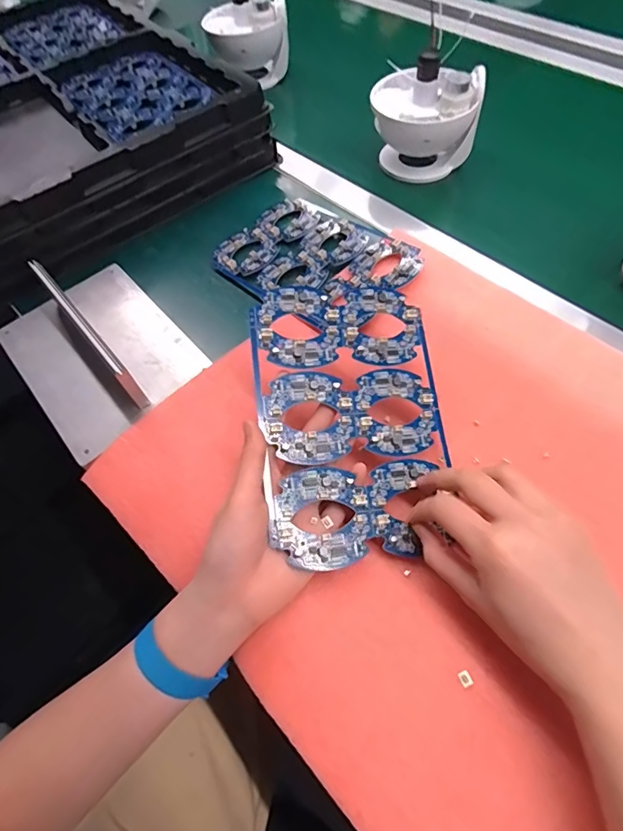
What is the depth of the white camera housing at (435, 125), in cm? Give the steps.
Edges: (428, 49), (428, 183)
Real span ~ 15.6 cm
Apparent span = 183 - 49 = 134 px
Focal length ~ 450 px
Depth = focal length * real span / apparent span = 450 * 15.6 / 134 = 52.4 cm
